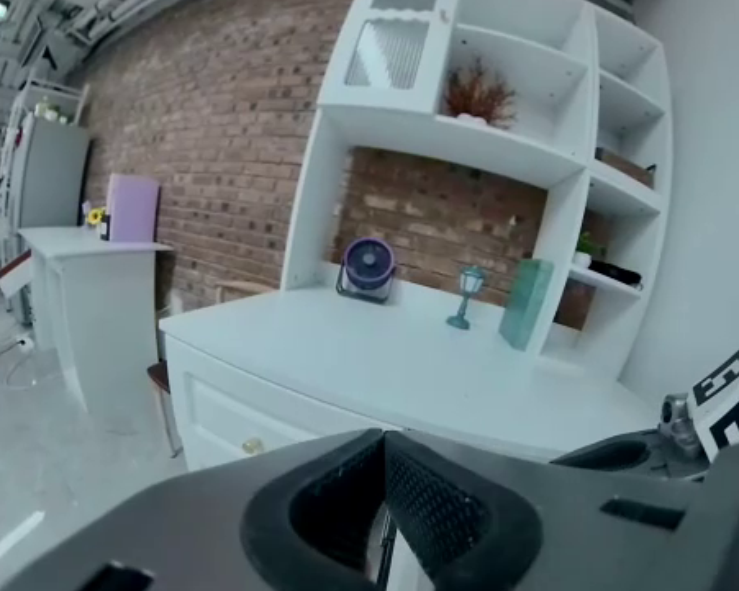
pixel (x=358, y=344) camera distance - 429 mm.
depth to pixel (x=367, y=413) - 267 mm.
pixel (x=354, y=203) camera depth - 892 mm.
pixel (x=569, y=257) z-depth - 495 mm.
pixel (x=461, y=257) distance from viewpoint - 846 mm.
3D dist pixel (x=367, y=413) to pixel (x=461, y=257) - 720 mm.
